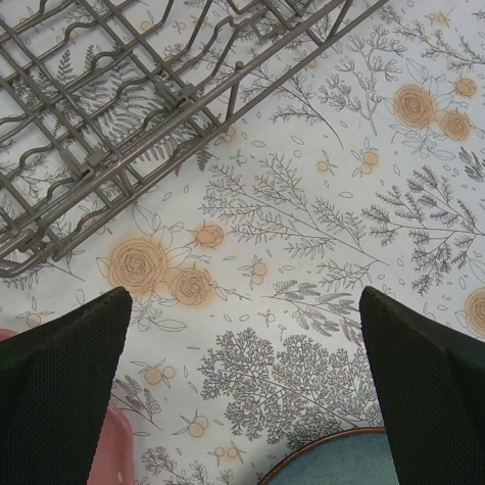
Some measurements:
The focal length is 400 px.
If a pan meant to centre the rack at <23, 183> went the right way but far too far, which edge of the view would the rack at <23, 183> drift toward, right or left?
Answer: right
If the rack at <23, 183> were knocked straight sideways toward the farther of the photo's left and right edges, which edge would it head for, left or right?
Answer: right
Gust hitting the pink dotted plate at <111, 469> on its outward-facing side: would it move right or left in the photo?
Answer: right
